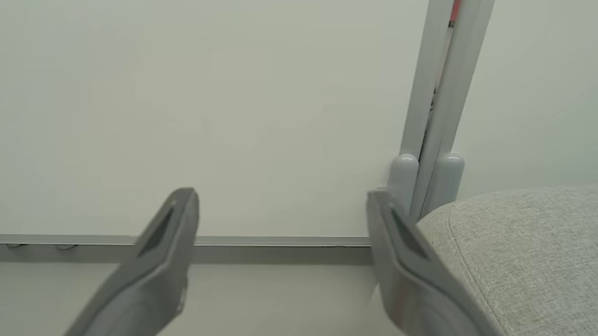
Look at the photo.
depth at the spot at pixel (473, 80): 0.58 meters
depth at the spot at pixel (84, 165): 0.59 meters
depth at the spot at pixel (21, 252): 0.72 meters
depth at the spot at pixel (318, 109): 0.58 meters
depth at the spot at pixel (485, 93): 0.59 meters
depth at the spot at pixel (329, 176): 0.63 meters
